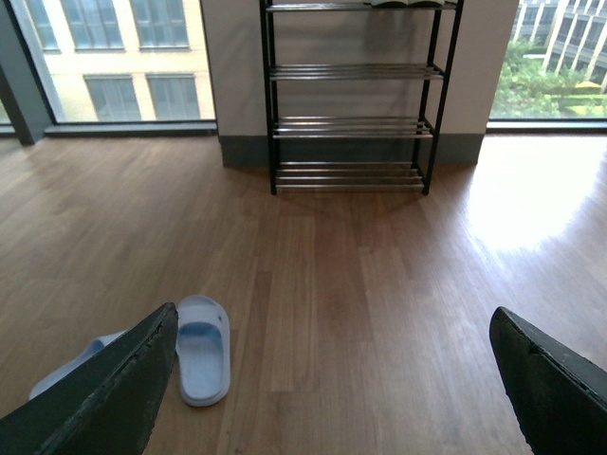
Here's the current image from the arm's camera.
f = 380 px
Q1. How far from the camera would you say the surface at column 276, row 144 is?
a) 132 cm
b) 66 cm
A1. a

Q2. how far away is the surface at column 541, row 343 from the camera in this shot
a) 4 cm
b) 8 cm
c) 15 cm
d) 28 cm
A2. b

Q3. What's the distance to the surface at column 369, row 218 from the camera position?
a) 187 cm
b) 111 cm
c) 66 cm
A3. b

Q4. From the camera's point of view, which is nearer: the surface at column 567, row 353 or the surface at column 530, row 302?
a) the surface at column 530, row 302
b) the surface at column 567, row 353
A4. b

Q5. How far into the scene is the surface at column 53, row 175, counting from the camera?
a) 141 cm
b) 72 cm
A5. a

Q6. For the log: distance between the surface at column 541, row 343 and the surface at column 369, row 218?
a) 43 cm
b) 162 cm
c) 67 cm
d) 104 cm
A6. d

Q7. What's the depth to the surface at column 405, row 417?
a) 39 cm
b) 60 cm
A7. b

